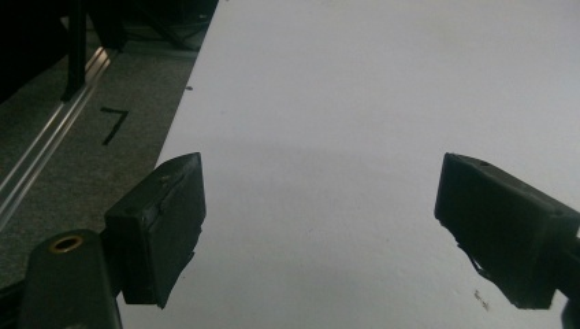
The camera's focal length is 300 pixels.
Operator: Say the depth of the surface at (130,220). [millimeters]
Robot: 62
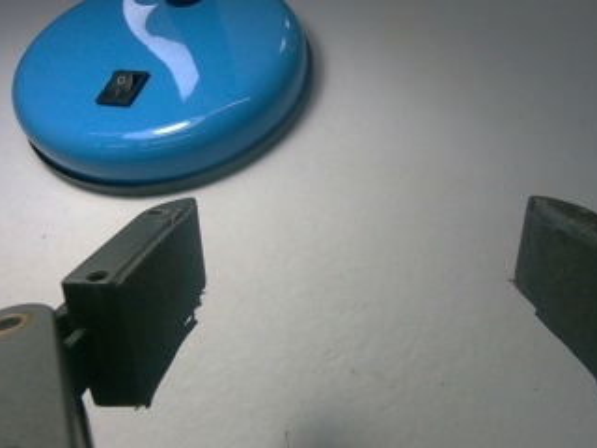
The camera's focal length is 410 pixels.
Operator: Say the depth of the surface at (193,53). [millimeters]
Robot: 186
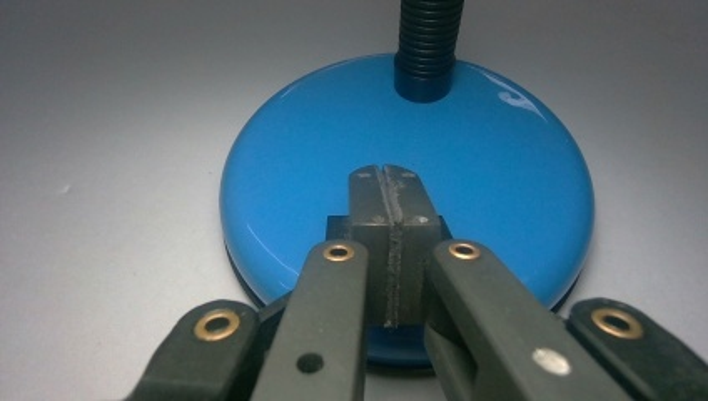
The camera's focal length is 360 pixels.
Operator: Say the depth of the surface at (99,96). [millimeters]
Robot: 199
